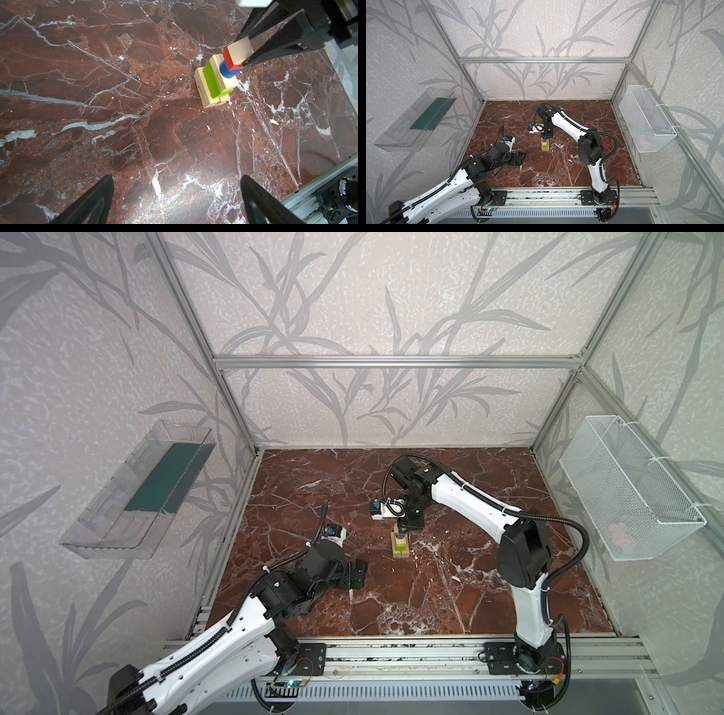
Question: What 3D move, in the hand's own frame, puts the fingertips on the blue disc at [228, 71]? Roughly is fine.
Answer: 3 inches right, 2 inches up and 6 inches forward in the hand's frame.

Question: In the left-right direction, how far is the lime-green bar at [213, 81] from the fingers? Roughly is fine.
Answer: I'd say 3 inches right.

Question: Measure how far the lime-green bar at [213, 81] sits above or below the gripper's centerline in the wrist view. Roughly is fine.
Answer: 1 inch up relative to the gripper axis.

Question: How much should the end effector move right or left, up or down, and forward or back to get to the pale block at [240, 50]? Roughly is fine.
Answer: 4 inches right, 3 inches up and 5 inches forward to reach the pale block at [240, 50].

